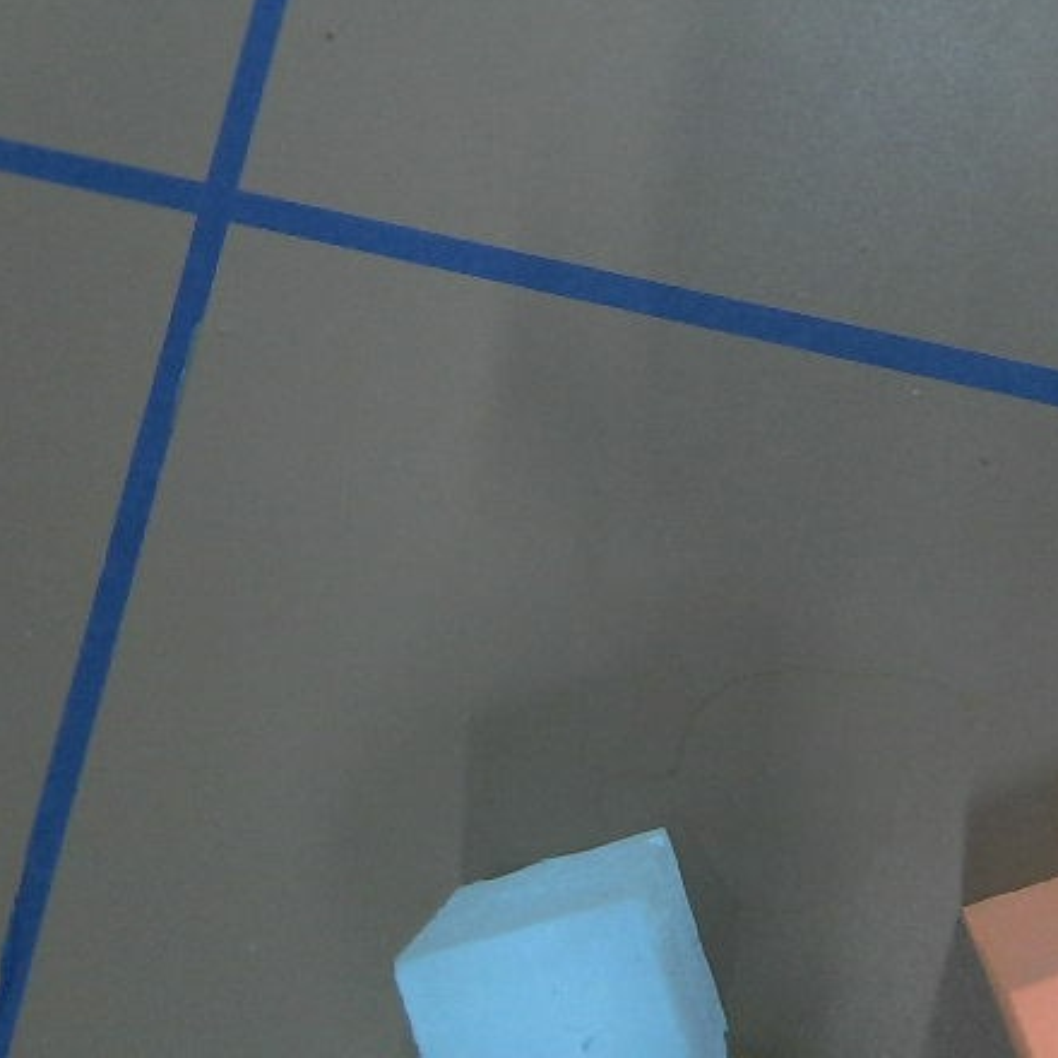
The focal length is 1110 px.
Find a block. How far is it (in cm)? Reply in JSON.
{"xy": [571, 955], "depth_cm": 25.5}
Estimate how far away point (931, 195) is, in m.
0.322
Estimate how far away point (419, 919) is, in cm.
31.9
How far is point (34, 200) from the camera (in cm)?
33.7
